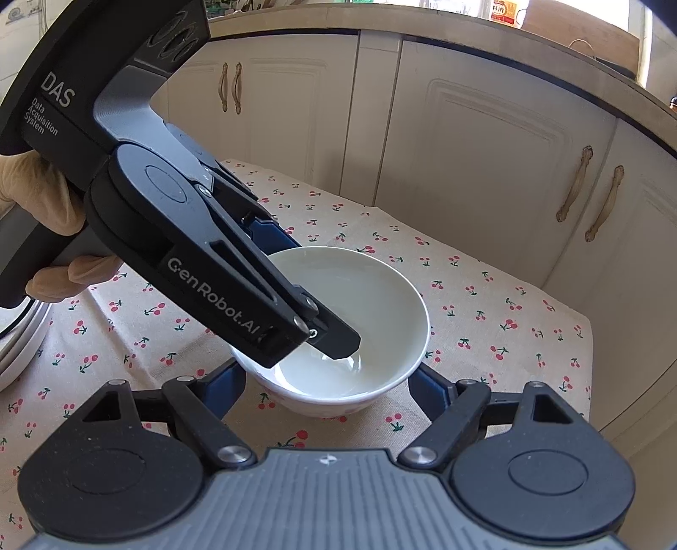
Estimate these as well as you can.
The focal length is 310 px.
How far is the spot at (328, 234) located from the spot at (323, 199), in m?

0.078 m.

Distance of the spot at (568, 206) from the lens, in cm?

38.9 cm.

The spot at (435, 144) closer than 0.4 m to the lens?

No.

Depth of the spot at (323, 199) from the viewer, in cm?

37.4 cm.

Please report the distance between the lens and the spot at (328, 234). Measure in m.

0.317 m.

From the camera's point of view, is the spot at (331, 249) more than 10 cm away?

Yes.

